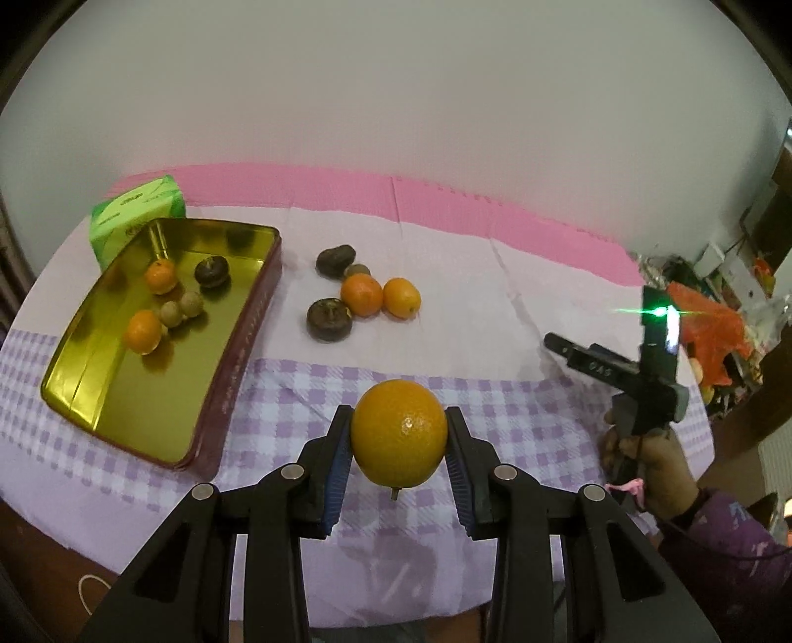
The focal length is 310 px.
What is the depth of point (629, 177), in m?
0.479
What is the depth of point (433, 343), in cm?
29.9
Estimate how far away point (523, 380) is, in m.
0.298
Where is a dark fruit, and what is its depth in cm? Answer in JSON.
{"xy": [213, 271], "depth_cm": 25.8}
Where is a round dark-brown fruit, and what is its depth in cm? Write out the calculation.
Position in the image: (328, 318)
Edges: (306, 319), (352, 319)
Apparent size = 352 − 306 = 46 px
Physical size ≈ 4.1 cm
Depth = focal length × physical size ÷ apparent size = 310 × 4.1 ÷ 46 = 27.6 cm
